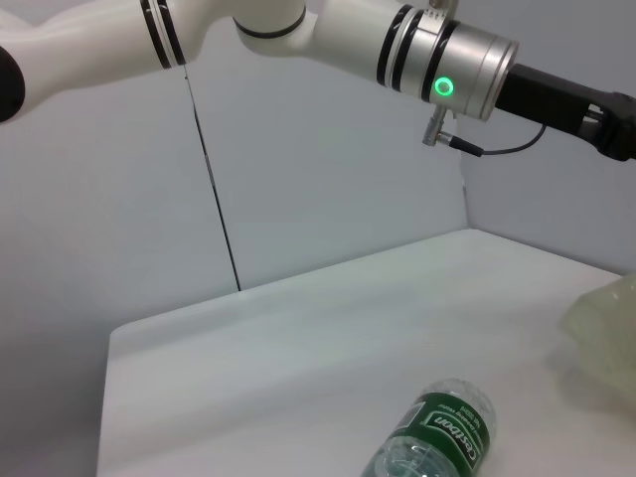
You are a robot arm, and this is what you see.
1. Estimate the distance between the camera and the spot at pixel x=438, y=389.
43.5cm.
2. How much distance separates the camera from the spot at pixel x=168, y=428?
57.5cm.
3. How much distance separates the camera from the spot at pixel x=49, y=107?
82.2cm.
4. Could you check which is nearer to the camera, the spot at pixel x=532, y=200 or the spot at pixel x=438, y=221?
The spot at pixel x=532, y=200.
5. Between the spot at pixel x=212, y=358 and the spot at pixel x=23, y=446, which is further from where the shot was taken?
The spot at pixel x=23, y=446.
